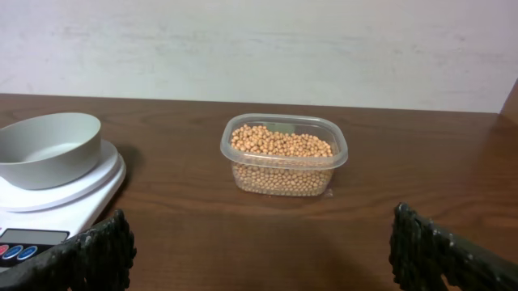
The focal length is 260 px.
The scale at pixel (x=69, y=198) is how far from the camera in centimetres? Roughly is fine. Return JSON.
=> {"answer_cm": 29}
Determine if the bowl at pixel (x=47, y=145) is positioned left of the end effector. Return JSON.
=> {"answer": true}
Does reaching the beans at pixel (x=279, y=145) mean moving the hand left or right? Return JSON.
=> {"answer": "right"}
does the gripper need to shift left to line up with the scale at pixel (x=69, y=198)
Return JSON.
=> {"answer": true}
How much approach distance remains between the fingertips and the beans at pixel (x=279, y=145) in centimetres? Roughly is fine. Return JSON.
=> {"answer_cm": 25}
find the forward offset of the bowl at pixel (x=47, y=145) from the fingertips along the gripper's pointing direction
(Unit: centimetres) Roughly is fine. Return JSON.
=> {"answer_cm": 24}
